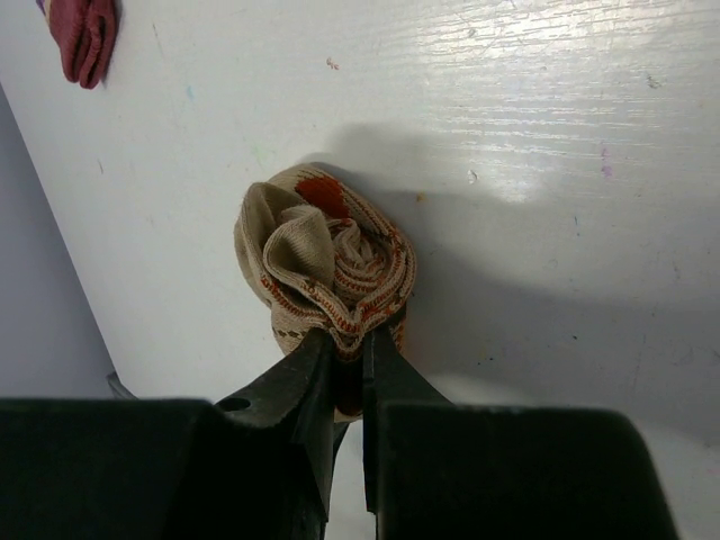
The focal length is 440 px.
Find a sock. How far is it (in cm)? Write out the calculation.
Position in the image: (331, 264)
Edge pixels: (260, 296), (402, 235)
Size in pixels = √((402 − 260)² + (296 − 235)²) = 155 px
Real size ≈ 5.1 cm
Depth = focal length × real size ÷ size in pixels = 440 × 5.1 ÷ 155 = 14.5 cm
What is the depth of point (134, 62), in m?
0.247
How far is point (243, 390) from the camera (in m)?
0.083
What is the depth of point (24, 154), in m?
0.516
